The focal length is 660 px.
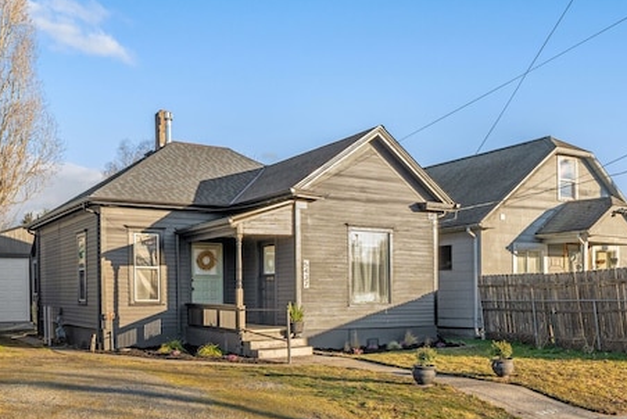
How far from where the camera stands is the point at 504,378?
11458 mm

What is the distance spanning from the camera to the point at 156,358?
14516mm

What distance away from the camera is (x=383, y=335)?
17207 millimetres

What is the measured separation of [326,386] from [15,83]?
2634cm

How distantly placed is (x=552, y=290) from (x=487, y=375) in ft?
16.7

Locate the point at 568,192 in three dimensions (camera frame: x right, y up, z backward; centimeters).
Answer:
(894, 60, -2311)

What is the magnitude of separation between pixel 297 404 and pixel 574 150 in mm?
17510

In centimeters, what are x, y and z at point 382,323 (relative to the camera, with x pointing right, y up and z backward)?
(181, -302, -1717)

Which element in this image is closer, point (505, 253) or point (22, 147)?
point (505, 253)

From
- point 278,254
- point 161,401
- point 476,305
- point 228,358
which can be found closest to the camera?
point 161,401

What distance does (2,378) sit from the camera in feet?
34.0

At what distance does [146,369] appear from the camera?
38.9ft

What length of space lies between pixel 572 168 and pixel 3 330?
70.9 ft

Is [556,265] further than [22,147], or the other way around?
[22,147]

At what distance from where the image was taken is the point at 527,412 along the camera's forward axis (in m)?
9.32

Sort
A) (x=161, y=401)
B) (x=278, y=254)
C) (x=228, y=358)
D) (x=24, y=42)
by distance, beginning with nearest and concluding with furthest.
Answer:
(x=161, y=401)
(x=228, y=358)
(x=278, y=254)
(x=24, y=42)

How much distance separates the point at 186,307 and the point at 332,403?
28.1 feet

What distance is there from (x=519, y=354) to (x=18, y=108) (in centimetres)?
2591

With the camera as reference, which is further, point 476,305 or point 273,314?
point 476,305

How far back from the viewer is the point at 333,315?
16404 mm

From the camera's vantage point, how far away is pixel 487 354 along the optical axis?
1478cm

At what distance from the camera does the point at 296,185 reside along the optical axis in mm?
15844

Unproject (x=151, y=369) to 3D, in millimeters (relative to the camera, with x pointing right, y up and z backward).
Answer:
(-2975, -2950, -11917)
